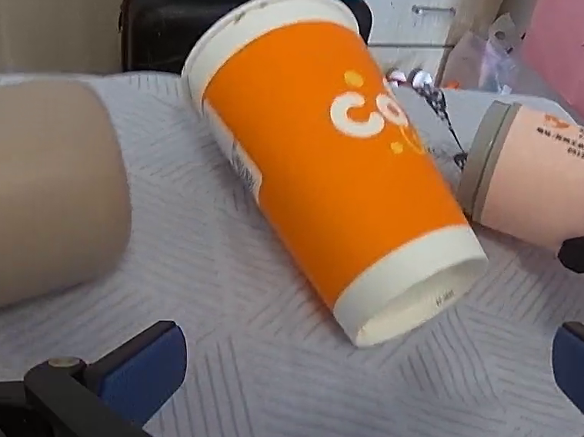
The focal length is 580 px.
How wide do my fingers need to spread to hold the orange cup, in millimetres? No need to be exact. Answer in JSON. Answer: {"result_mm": 66}
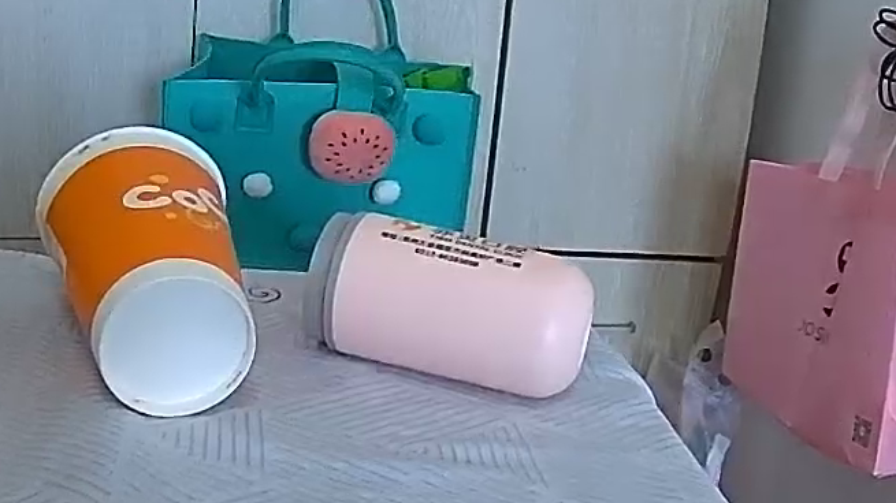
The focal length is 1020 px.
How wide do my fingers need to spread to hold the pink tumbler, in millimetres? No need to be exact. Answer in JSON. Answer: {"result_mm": 58}
